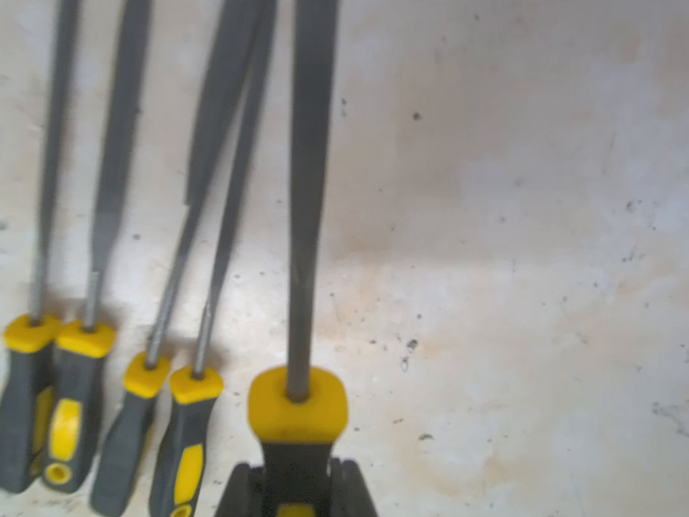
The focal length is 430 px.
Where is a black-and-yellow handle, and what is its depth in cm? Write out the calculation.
Pixel: (23, 412)
Edges: (15, 492), (32, 325)
Span in pixels = sqrt((32 - 15)^2 + (492 - 325)^2) = 168 px
Real span ≈ 5.6 cm
Distance from the camera = focal length * real span / span in pixels = 430 * 5.6 / 168 = 14.3 cm
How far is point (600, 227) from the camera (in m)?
0.130
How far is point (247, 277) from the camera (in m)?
0.137
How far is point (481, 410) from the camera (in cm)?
15.2
